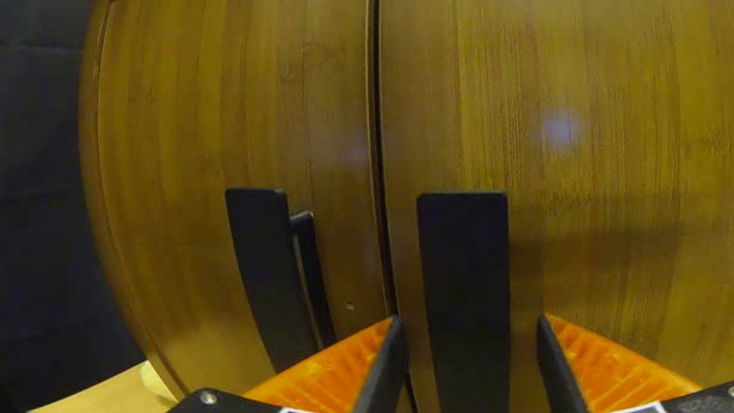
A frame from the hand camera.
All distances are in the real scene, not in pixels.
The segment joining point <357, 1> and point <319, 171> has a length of 0.086 meters.
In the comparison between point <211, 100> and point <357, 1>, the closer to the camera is point <357, 1>.
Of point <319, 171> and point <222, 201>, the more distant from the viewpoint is point <222, 201>.
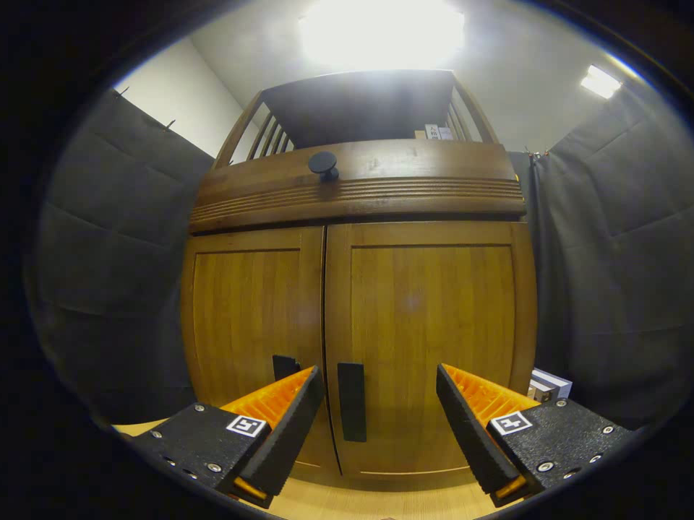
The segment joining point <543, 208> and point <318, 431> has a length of 1.109 meters.
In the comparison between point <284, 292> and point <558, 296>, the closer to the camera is point <284, 292>.
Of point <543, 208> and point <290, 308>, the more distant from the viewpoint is point <543, 208>.
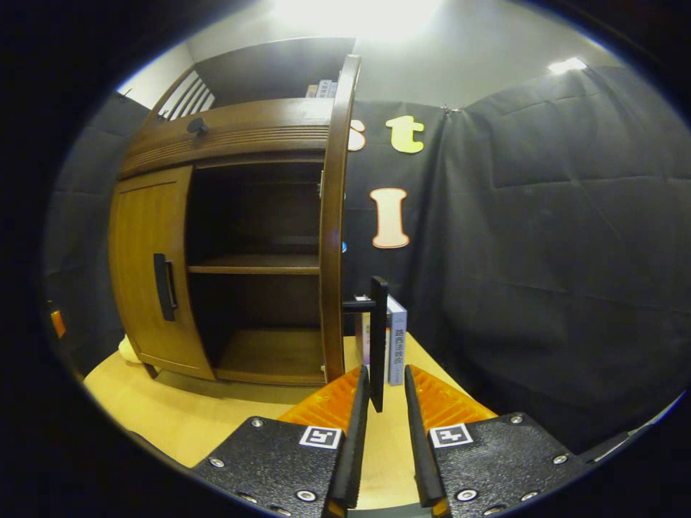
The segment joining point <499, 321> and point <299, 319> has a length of 0.672 meters.
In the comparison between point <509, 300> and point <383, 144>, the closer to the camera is point <509, 300>.
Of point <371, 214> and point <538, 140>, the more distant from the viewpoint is point <371, 214>.
